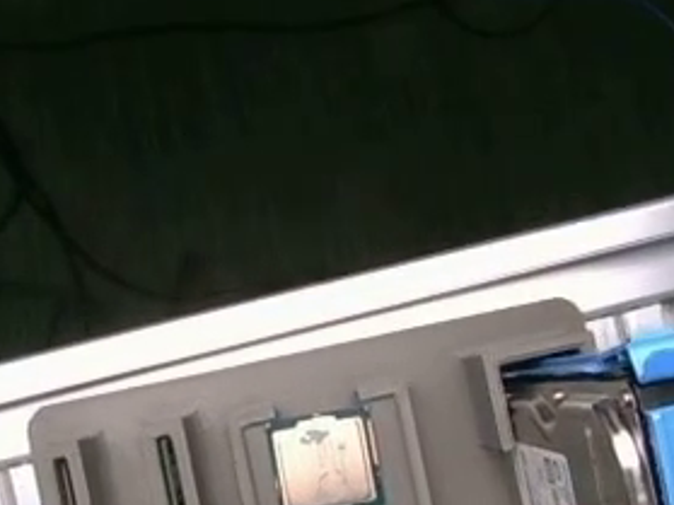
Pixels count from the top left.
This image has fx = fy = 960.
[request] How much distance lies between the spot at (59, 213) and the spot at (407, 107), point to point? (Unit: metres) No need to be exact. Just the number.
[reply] 0.46
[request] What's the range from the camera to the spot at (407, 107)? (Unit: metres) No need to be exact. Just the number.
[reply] 1.23
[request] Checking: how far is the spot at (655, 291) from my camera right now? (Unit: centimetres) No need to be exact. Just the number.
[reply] 36
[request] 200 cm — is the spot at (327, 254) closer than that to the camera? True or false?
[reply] true
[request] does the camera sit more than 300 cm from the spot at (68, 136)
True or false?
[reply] false
